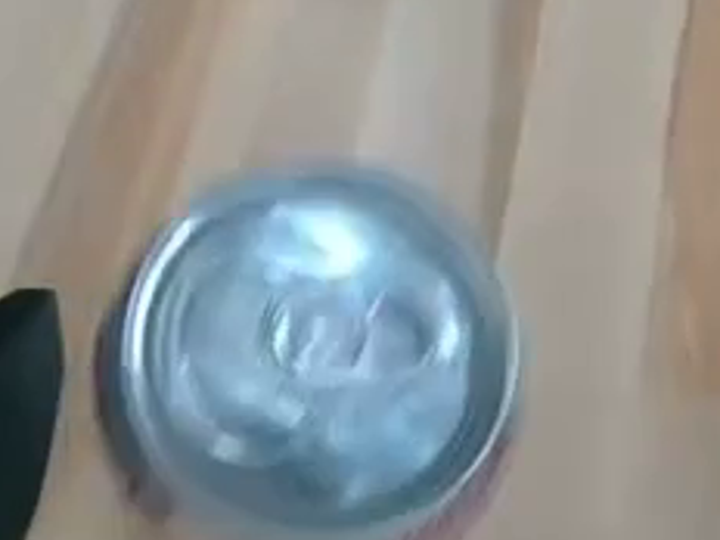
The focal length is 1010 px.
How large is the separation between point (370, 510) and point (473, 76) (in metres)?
0.190

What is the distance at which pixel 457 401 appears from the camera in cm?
14.3

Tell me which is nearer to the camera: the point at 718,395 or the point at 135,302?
the point at 135,302

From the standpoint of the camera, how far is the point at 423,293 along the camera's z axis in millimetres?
146

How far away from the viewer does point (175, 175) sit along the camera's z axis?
0.277 m

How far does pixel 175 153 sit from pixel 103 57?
38 millimetres

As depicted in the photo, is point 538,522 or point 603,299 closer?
point 538,522

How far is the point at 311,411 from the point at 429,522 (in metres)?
0.022

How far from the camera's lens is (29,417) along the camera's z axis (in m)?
0.096

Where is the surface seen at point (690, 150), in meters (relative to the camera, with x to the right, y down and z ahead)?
(0.098, -0.036, 0.302)

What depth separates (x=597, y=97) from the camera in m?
0.304

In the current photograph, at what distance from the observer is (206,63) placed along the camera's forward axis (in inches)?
11.47

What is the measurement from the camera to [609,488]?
0.860 ft

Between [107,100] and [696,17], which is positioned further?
[696,17]

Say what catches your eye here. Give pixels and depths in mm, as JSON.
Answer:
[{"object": "upright silver can", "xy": [315, 367], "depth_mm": 140}]

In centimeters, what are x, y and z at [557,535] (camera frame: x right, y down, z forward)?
(4.8, 6.4, 25.6)

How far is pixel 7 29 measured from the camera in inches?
11.31

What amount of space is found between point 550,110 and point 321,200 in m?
0.168
